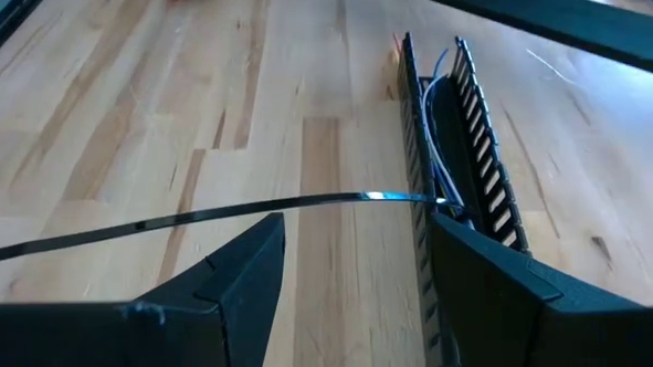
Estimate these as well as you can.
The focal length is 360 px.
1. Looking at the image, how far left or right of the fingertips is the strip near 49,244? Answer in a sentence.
The TCP must translate sideways to align with the strip near 49,244, by 19.7 centimetres left.
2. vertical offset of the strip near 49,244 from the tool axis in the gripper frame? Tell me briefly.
The gripper should go 7.6 centimetres down.
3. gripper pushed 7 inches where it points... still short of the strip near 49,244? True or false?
false
